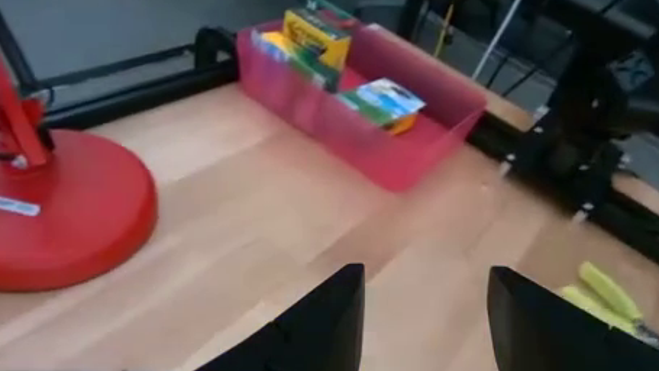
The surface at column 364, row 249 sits 43 centimeters from the camera.
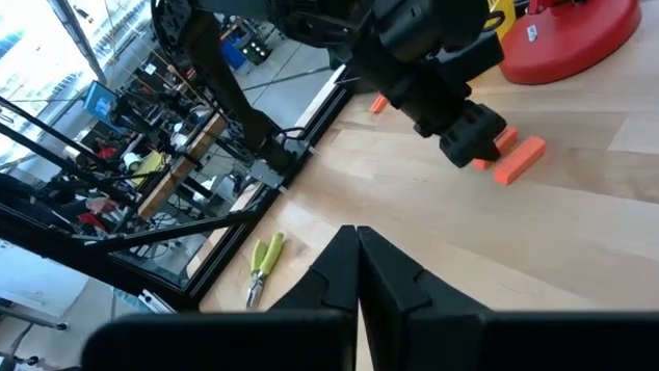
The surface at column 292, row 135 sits 84 centimeters from the camera.
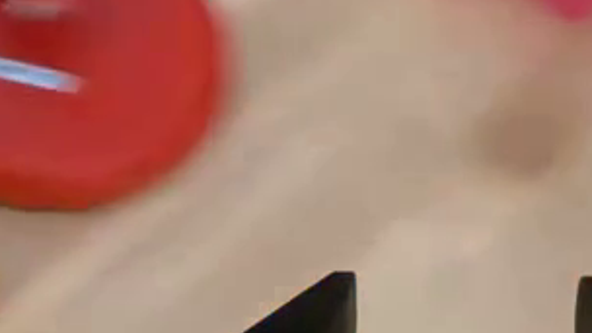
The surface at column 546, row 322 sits 30 centimeters from the camera.
